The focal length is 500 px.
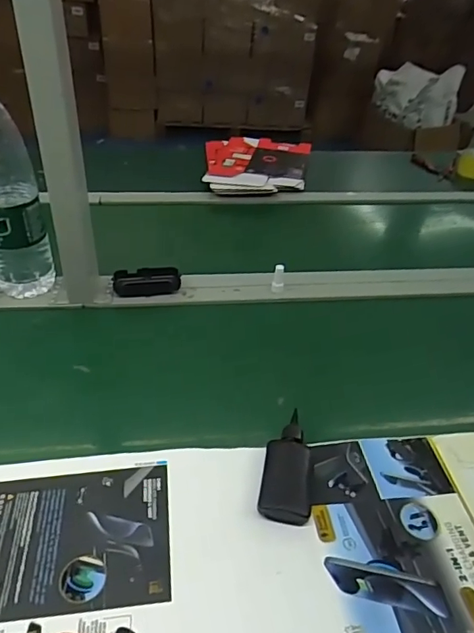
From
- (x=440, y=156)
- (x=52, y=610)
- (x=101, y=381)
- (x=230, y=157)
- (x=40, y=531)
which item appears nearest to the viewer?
(x=52, y=610)

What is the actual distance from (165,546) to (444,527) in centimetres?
29.2

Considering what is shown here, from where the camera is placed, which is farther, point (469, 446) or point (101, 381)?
point (101, 381)

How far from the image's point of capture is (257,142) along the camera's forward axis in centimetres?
146.2

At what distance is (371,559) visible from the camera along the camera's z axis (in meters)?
0.491

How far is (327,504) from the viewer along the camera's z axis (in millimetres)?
538

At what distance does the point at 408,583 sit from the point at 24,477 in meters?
0.408

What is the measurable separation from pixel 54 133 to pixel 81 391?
19.32 inches

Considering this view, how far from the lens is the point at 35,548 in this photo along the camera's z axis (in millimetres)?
481

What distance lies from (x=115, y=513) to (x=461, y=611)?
343 mm

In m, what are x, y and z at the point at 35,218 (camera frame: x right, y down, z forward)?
(-0.300, -0.145, 0.739)

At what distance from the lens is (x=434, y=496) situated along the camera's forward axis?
54.8 cm

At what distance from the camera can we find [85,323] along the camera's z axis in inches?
34.21

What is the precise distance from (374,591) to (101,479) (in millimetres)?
298

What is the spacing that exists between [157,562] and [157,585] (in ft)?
0.068

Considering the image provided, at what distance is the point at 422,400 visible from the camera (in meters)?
1.006

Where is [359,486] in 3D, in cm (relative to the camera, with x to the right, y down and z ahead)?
(13.8, 19.0, 55.7)

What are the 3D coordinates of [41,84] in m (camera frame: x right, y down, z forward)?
(-0.234, -0.279, 0.596)

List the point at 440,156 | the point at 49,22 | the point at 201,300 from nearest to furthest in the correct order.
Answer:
the point at 49,22 → the point at 201,300 → the point at 440,156

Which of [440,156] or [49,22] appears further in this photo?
[440,156]

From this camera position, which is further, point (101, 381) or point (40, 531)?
point (101, 381)

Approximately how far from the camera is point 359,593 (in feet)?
1.531

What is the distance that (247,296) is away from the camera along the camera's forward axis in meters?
0.860
